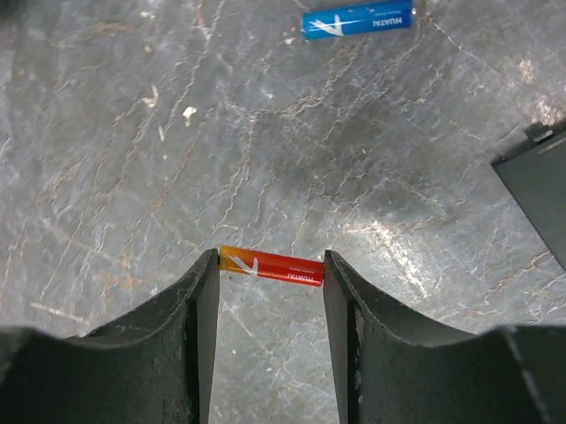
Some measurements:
From the camera's viewpoint, the farther of pixel 291,230 and pixel 405,24 is pixel 291,230.
As far as I can tell, pixel 85,163 is 0.232 meters from the camera.
Pixel 362,377 sits 0.086 meters from the camera.
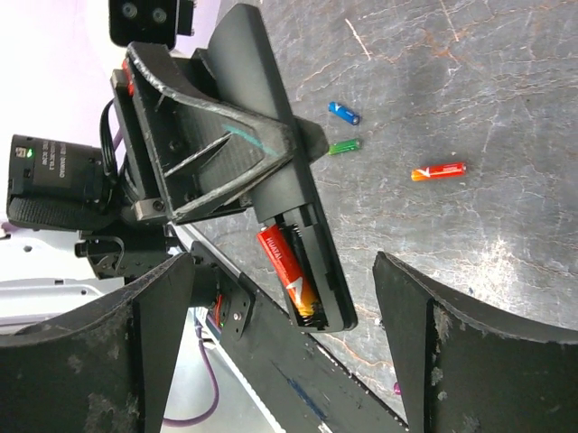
From the camera's viewpoint, the farther of pixel 87,390 and pixel 248,55 is pixel 248,55.
As far as I can tell, pixel 176,147 is 0.190 meters from the camera.
Pixel 298,323 sits 0.163 meters from the camera.
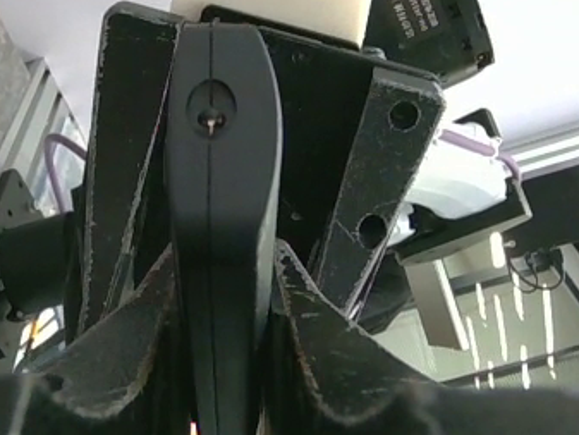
From the camera's viewpoint, the farther of pixel 531,344 and pixel 554,208 is pixel 531,344.
As far as I can tell, pixel 334,110 is 0.183 meters from the camera.
Pixel 253,422 sits 0.105 meters from the camera.
